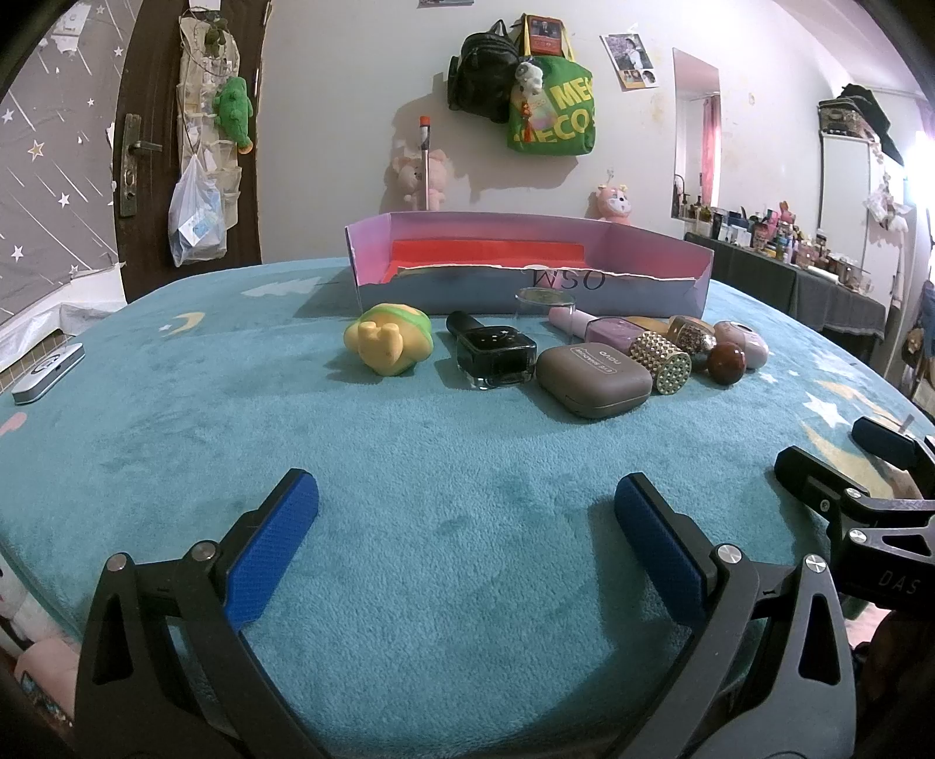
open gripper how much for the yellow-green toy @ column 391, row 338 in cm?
The yellow-green toy @ column 391, row 338: about 4.0 centimeters.
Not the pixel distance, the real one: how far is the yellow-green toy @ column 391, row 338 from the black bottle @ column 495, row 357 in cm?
About 5.0 centimeters, straight-line.
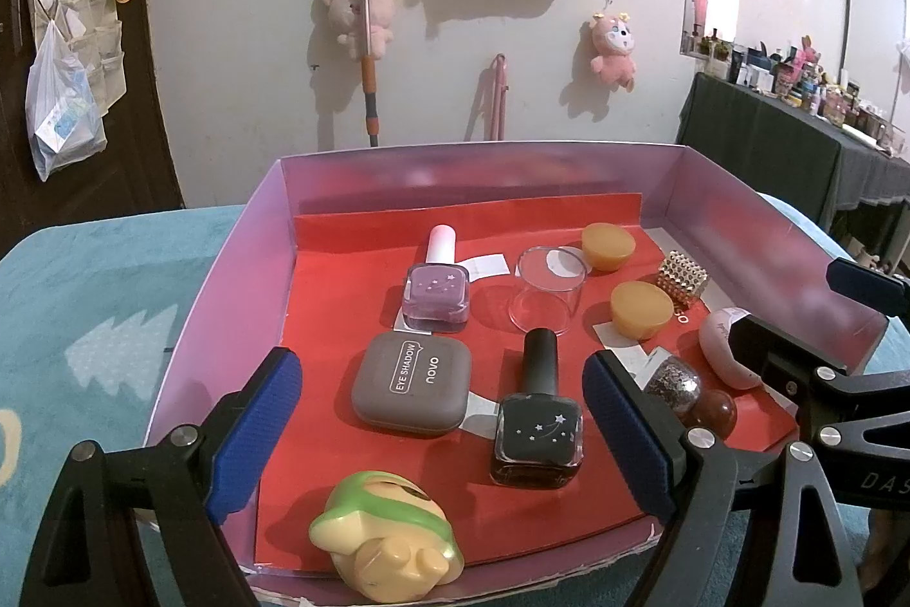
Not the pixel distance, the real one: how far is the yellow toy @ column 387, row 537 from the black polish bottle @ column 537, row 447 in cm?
About 6.9 centimeters, straight-line.
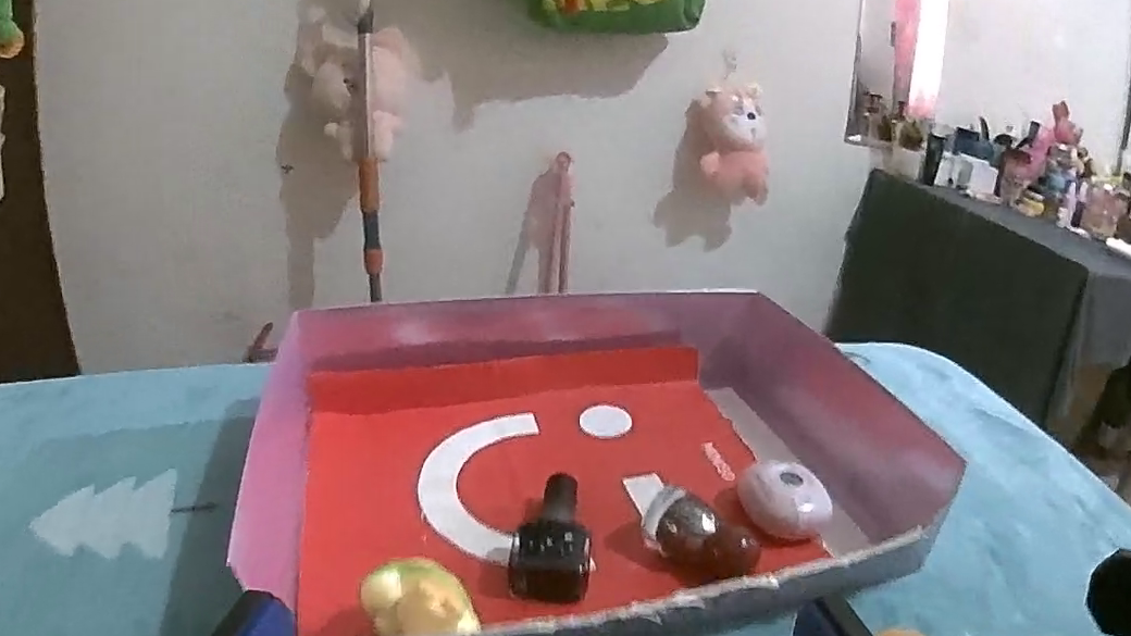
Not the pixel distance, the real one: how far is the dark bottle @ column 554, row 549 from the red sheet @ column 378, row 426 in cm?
About 16.1 centimeters, straight-line.
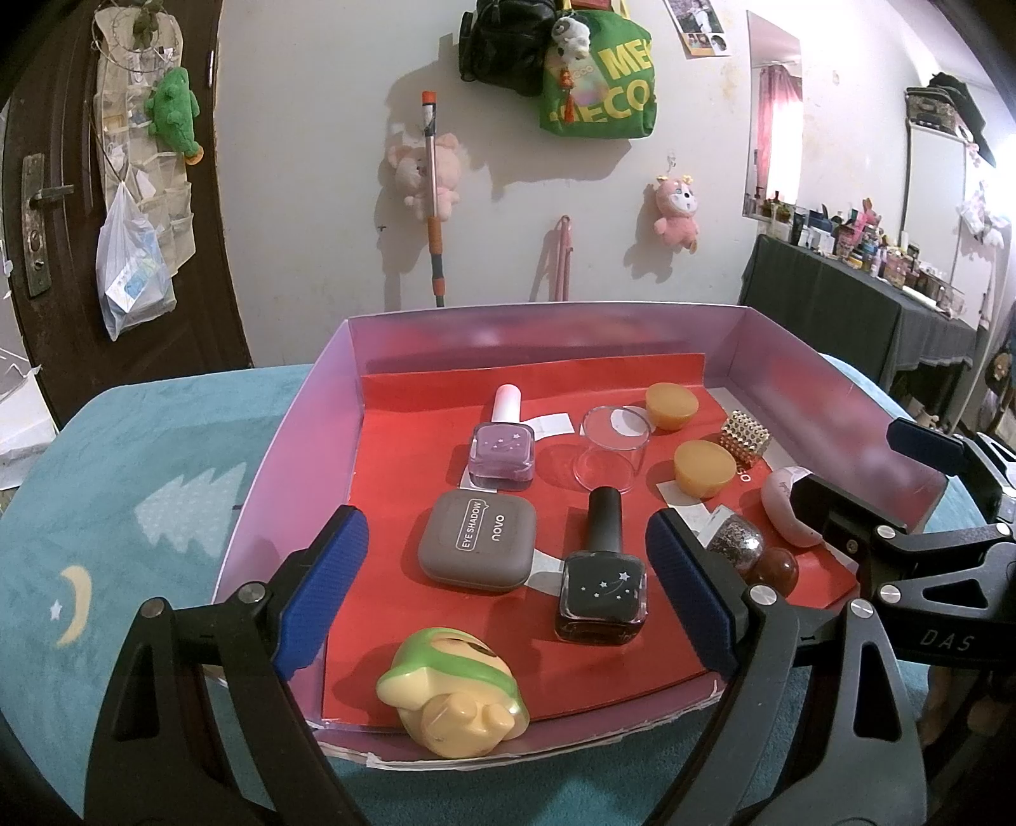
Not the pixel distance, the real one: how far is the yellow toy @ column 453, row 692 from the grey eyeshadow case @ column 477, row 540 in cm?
About 7.8 centimeters, straight-line.
